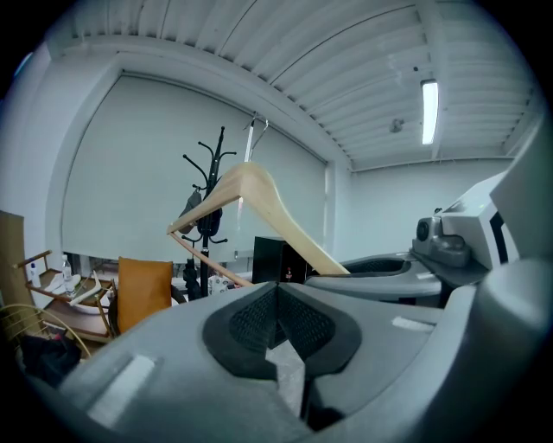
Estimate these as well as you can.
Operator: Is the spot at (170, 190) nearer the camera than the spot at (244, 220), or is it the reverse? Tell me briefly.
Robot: Going with the spot at (170, 190).
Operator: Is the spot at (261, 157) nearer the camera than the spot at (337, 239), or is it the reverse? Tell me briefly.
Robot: Going with the spot at (261, 157).
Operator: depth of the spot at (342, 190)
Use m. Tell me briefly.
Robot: I'd say 2.63 meters.
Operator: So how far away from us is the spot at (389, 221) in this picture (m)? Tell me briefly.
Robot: Estimated at 2.41 meters.
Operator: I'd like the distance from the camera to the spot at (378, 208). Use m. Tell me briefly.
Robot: 2.59 meters, roughly.
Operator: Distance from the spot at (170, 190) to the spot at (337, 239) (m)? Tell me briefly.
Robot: The distance is about 2.69 meters.
